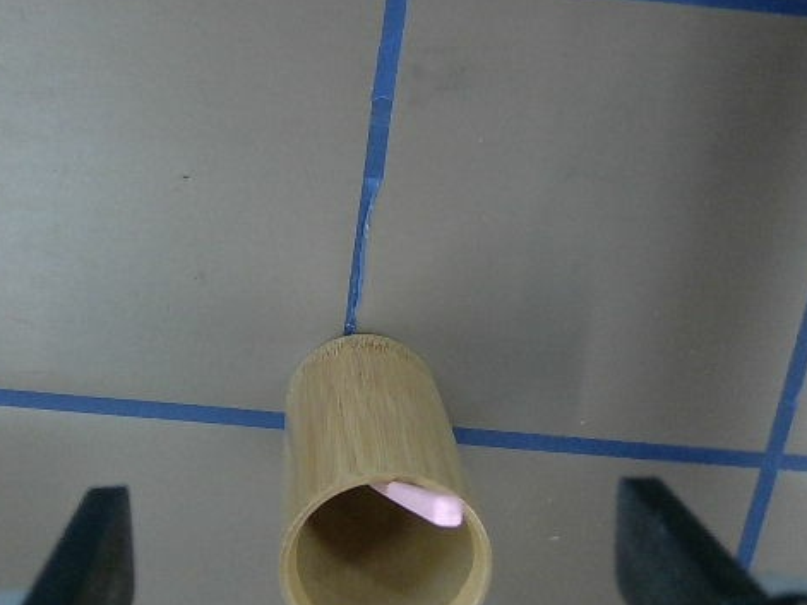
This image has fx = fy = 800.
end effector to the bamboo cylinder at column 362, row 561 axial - 18 cm.
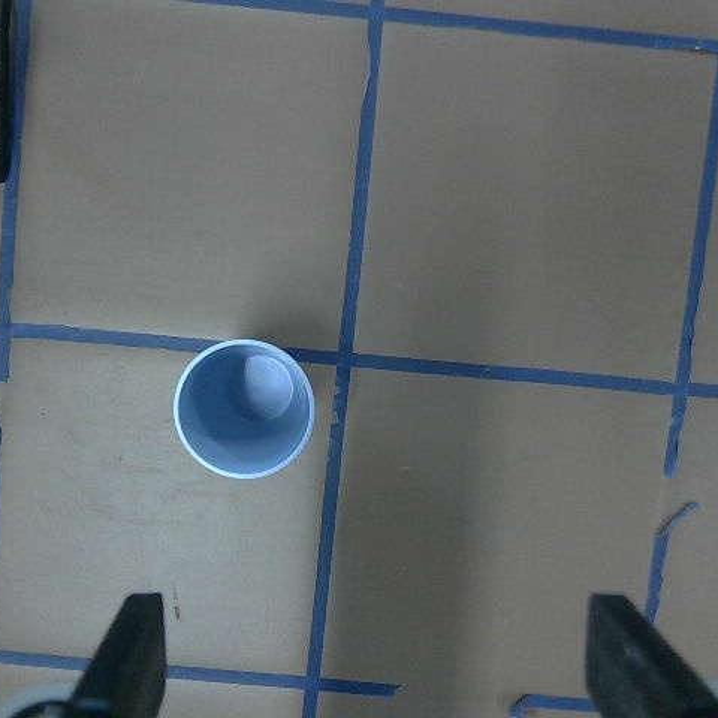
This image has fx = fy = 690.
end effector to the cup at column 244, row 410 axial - 33 cm.
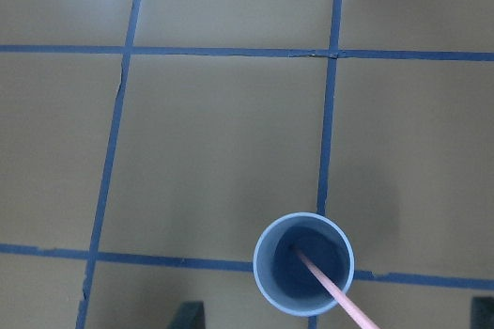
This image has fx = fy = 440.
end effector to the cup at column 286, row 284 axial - 25 cm.
